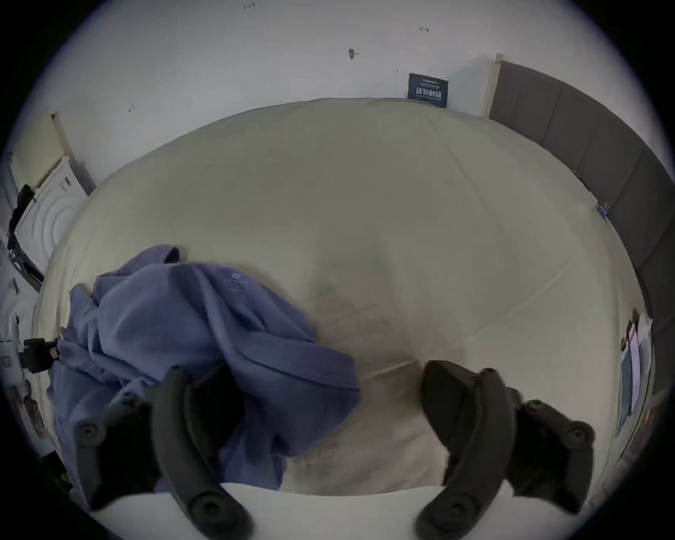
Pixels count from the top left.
Is pixel (454, 279) nearer to the point the photo was taken from than pixel (410, 235)?

yes

Hey, which is nearer the camera, pixel (476, 152) or pixel (287, 216)?

Between pixel (287, 216) and pixel (476, 152), the nearer to the camera turns out to be pixel (287, 216).

What is the distance between the camera and pixel (366, 259)?

From where the picture was taken, pixel (366, 259) is about 5.1 in away.

depth of pixel (489, 219)

Pixel (489, 219) appears at a camera distance of 5.9 in.

Is the camera more than 10 in away from pixel (349, 211)?

no

Work out how far pixel (366, 259) is from pixel (454, 279).

Measured point to point, pixel (366, 259) and pixel (454, 279) are 2.4 in apart.

